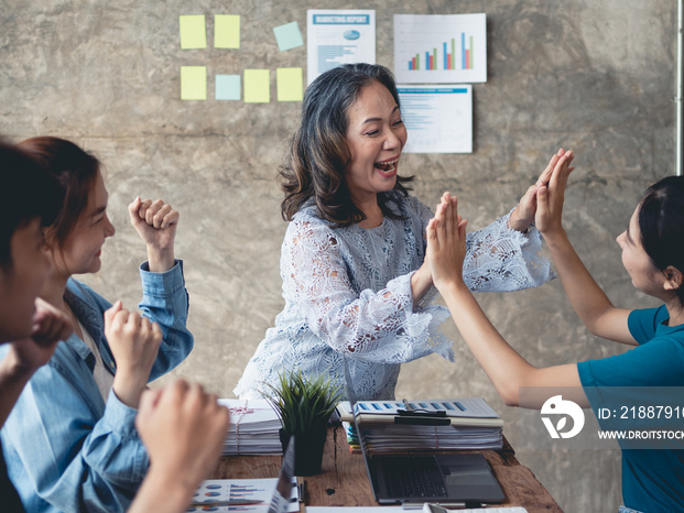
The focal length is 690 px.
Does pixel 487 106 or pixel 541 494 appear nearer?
pixel 541 494

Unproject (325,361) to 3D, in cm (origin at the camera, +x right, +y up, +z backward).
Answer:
(-5, -30, -197)

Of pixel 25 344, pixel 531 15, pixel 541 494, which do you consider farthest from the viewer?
pixel 531 15

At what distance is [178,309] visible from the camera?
70.2 inches

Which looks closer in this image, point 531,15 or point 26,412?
point 26,412

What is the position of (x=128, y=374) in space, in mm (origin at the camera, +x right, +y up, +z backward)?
(-349, -193, -1128)

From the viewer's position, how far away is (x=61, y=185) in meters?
1.34

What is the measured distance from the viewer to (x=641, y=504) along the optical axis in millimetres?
1564

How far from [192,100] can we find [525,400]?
2331 millimetres

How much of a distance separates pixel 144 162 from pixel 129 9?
0.72 m

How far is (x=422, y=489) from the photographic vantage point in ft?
4.76

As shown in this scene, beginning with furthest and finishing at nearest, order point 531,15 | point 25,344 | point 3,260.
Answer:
1. point 531,15
2. point 25,344
3. point 3,260

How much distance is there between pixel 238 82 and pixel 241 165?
0.39 metres

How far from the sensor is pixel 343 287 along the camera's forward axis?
5.79 feet

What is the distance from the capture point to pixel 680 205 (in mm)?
1488

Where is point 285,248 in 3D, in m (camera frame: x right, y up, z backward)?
(-0.15, 0.02, -1.87)

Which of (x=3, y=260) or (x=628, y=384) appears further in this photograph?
(x=628, y=384)

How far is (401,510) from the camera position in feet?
4.50

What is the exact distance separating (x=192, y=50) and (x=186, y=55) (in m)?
0.04

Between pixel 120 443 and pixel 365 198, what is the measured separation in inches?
44.9

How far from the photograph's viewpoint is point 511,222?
1.89 m

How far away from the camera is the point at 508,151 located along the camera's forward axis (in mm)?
3378

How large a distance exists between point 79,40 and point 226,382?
1.78 m
